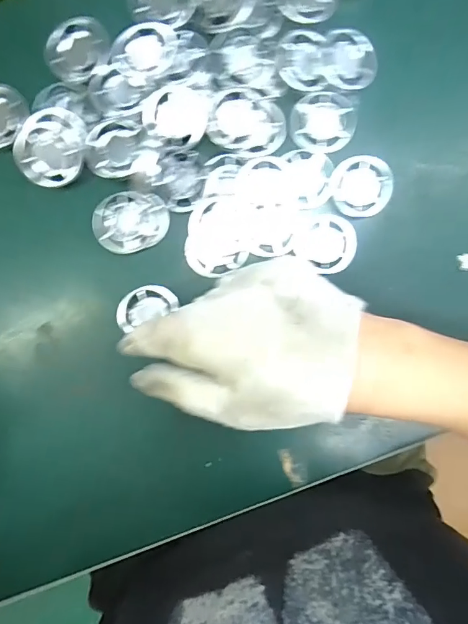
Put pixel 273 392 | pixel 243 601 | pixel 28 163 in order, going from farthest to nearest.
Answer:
pixel 243 601 → pixel 28 163 → pixel 273 392

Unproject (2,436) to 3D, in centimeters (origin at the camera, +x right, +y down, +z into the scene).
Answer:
(-20.9, 11.2, 39.6)

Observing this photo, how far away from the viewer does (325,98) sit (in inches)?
11.66

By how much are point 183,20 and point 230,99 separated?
0.062m

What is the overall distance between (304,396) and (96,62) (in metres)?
0.253

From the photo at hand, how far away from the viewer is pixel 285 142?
0.301 m

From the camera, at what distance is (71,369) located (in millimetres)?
452

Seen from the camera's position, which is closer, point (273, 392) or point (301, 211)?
point (273, 392)

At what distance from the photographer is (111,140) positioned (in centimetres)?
28.8

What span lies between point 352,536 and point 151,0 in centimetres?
42.5

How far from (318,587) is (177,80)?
38.2 centimetres

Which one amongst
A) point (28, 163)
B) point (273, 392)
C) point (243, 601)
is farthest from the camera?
point (243, 601)

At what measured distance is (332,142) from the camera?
0.300m

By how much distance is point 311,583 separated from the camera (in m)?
0.341

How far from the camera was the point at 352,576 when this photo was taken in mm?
335

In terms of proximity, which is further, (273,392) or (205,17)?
(205,17)

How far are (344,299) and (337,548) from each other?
23.0cm

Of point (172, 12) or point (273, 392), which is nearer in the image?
point (273, 392)

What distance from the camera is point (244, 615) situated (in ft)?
1.088

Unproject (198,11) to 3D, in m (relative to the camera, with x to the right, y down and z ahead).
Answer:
(-0.024, -0.199, 0.289)

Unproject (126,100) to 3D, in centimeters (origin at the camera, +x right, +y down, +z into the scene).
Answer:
(-7.2, -14.2, 29.4)

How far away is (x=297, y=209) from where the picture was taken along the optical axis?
0.299 m

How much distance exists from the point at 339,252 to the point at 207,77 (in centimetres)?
14.8
